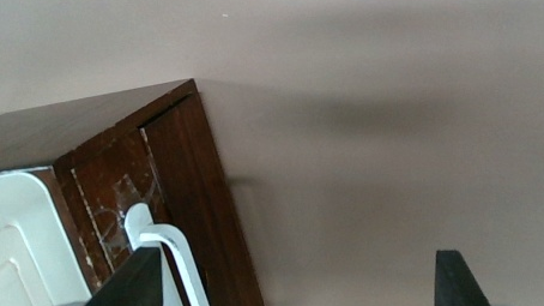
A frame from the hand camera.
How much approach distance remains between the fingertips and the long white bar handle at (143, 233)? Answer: 19 centimeters
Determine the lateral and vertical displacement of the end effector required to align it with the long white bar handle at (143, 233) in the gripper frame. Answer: 14 centimeters left, 10 centimeters down
